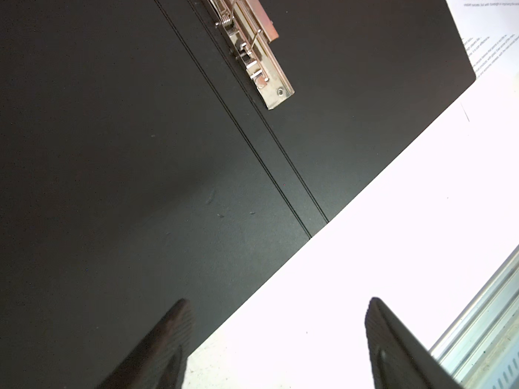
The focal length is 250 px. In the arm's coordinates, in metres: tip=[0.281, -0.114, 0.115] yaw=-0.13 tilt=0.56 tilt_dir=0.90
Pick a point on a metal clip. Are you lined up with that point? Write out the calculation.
Metal clip: pixel (244, 22)
Where the gripper would land: (229, 245)
Offset right in the picture ~ 0.008 m
Offset up in the picture ~ 0.156 m
Picture right, in the arm's axes = (cos(yaw), sin(yaw)) = (cos(-0.13), sin(-0.13)) = (0.992, -0.130)
Picture up, in the arm's axes = (-sin(yaw), cos(yaw)) = (0.130, 0.992)
Move = offset right * picture right + offset up * picture up = 0.008 * (0.992, -0.130) + 0.156 * (0.130, 0.992) = (0.028, 0.154) m
Target = tip + move = (0.281, -0.114) + (0.028, 0.154) = (0.309, 0.040) m
Length of the move = sqrt(0.028**2 + 0.154**2) = 0.157 m
Lined up (within 0.02 m)? 0.157 >= 0.02, so no
